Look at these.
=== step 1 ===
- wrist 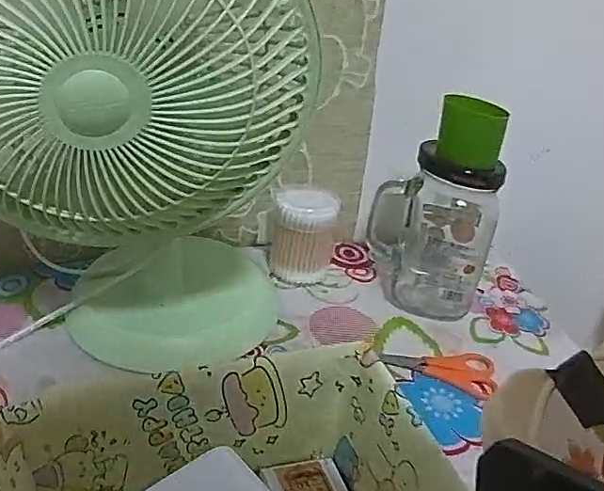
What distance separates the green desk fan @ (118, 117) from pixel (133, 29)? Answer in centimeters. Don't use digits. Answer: Four centimetres
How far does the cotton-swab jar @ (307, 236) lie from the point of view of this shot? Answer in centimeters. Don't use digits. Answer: Fifty centimetres
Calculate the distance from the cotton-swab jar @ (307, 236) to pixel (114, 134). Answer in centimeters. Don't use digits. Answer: Twenty-five centimetres
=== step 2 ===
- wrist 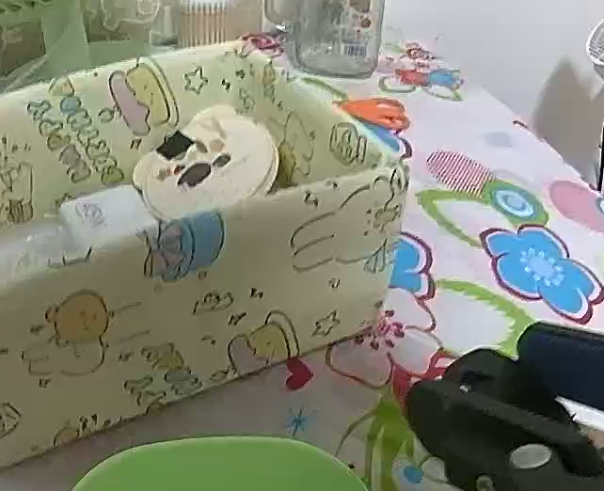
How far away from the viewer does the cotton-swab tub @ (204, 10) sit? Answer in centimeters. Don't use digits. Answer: Forty-nine centimetres
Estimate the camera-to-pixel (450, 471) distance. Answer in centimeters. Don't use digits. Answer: Eleven centimetres
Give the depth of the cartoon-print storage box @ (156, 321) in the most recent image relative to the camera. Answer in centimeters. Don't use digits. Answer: Twenty centimetres
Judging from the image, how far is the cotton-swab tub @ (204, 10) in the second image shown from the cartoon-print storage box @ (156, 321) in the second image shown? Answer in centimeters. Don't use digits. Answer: Thirty-eight centimetres
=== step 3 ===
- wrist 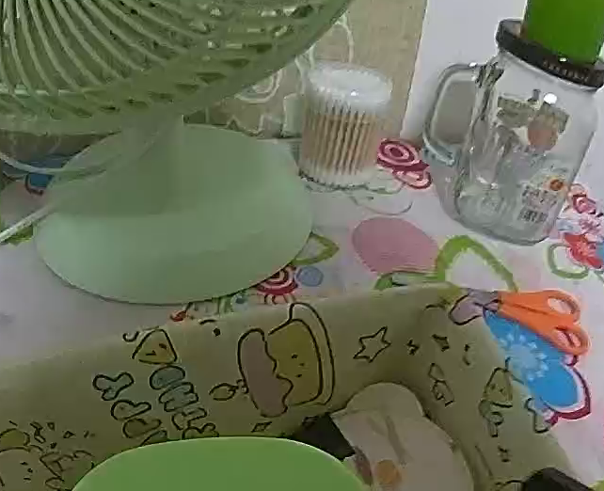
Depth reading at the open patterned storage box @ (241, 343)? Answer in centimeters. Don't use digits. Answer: Seventeen centimetres
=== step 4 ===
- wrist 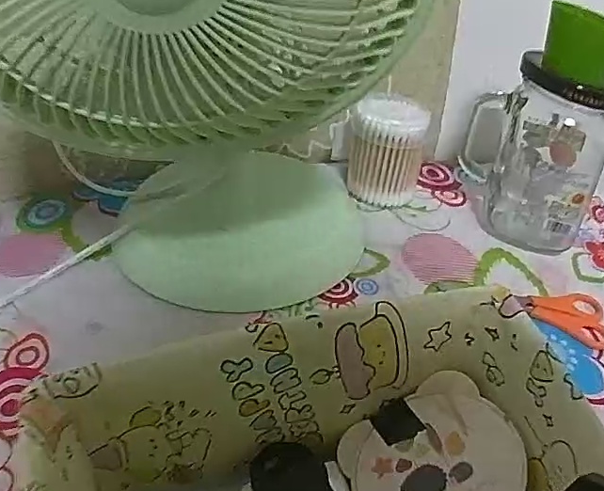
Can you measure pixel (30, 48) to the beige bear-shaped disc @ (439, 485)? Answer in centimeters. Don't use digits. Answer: Twenty-four centimetres
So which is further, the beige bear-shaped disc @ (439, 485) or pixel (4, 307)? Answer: Pixel (4, 307)
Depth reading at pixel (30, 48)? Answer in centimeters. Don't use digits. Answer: Twenty centimetres
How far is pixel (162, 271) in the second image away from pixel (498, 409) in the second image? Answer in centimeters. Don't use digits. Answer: Twelve centimetres
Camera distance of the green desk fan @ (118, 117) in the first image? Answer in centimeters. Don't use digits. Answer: Twenty-six centimetres
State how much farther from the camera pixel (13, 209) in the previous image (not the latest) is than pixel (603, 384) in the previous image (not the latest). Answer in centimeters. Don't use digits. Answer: Six centimetres
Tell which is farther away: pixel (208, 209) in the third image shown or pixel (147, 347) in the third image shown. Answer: Pixel (208, 209) in the third image shown
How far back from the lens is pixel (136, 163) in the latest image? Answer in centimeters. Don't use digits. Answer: Forty-six centimetres
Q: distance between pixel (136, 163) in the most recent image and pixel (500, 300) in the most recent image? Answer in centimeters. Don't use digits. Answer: Thirty-two centimetres
